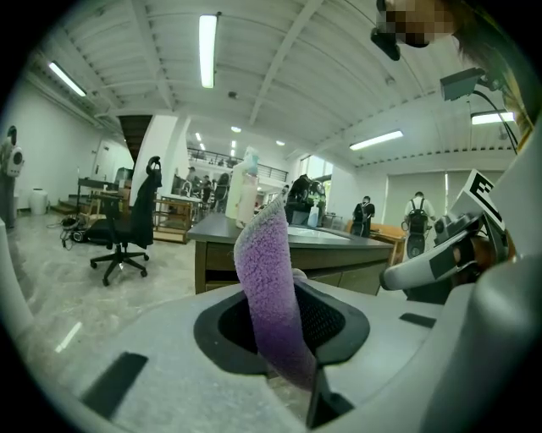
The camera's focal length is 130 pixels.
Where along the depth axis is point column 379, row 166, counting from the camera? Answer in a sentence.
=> The camera is separated from point column 379, row 166 by 3.36 meters.
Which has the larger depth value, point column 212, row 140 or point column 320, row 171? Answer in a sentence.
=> Measured from the camera, the farther of point column 212, row 140 and point column 320, row 171 is point column 320, row 171.
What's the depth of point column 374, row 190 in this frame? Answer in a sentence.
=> From the lens, point column 374, row 190 is about 3.51 meters away.
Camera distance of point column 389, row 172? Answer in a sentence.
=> From the lens, point column 389, row 172 is about 3.09 meters away.
